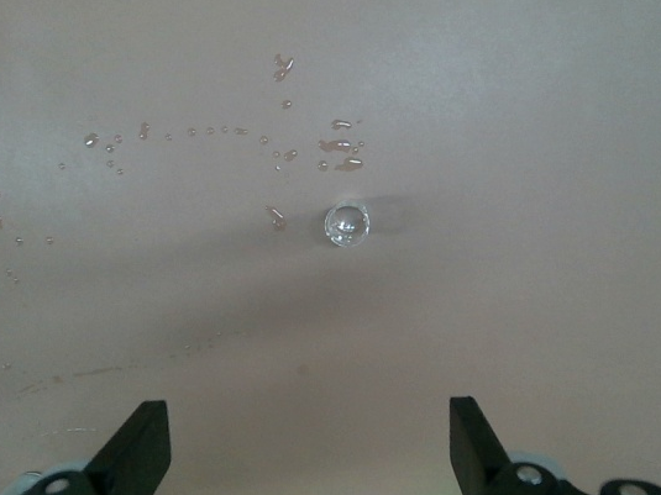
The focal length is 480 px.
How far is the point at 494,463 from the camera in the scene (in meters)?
0.12

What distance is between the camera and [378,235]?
598mm

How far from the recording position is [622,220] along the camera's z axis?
57.0 cm

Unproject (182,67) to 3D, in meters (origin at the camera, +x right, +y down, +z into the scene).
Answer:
(-0.179, -0.218, 0.572)

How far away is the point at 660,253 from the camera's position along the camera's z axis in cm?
57.4

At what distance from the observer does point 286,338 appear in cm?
63.9

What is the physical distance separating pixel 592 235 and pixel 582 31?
240 millimetres

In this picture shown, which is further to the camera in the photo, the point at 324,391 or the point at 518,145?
the point at 324,391

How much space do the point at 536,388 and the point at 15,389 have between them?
0.72 meters

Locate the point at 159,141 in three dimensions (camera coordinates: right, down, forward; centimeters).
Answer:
(-21.2, -13.2, 59.4)

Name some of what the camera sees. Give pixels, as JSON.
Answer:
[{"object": "small clear glass", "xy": [347, 222]}]

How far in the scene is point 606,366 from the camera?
612mm

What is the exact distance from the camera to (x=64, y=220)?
628mm

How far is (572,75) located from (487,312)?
30.3 centimetres

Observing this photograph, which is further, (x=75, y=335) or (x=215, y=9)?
(x=75, y=335)

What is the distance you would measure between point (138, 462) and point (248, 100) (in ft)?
1.66

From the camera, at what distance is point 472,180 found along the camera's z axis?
57.4 centimetres
